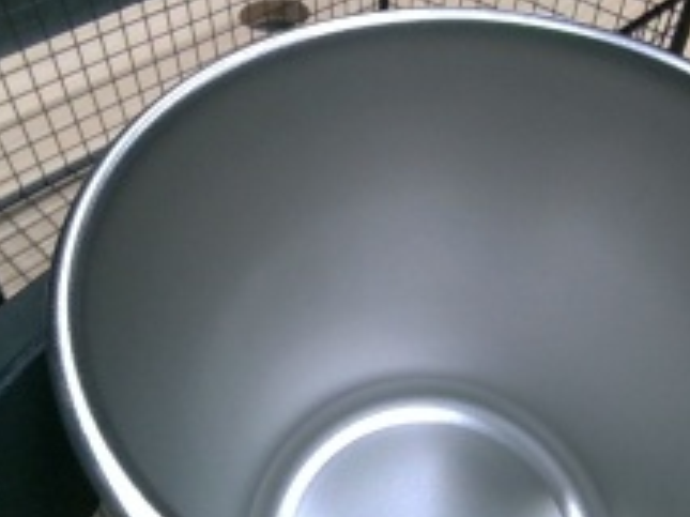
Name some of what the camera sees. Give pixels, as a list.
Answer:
- steel cup [492, 325]

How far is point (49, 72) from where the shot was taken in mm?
456

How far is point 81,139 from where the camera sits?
15.80 inches

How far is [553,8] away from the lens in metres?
0.50

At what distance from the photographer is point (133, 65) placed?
0.45 m

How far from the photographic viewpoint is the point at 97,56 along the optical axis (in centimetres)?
46.8
